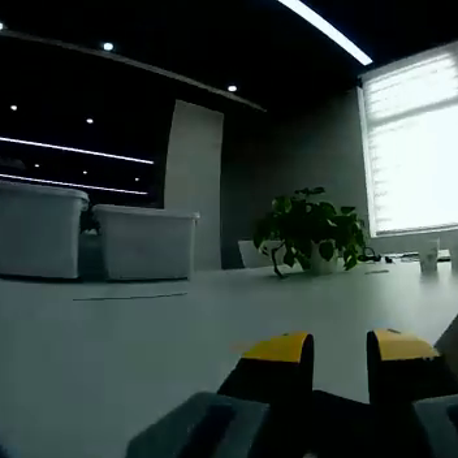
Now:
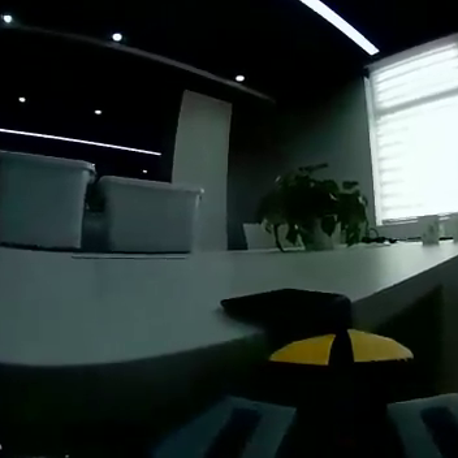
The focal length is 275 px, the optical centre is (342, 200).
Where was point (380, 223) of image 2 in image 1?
[374, 235]
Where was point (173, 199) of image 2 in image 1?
[169, 226]
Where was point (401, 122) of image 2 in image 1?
[395, 134]
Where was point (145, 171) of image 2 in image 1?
[137, 179]
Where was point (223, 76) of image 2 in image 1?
[215, 86]
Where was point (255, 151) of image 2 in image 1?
[248, 161]
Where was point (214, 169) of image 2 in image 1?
[206, 181]
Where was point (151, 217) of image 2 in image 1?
[147, 245]
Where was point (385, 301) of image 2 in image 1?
hidden
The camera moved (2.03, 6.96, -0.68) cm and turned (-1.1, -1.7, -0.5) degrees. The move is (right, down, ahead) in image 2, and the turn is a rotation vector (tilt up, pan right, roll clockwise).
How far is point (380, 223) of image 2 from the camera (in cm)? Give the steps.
Match in image 1: (374, 235)
Lens distortion: small
With the camera's turn undone = (374, 235) rotated by (1.1, 1.7, 0.5) degrees = (382, 230)
Shift in y = 230 - 223 = 7 px, too small to triangulate
Depth ≈ 265.9 cm
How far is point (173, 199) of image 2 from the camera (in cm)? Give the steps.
Match in image 1: (169, 226)
Lens distortion: too large to triangulate
Depth ≈ 81.7 cm
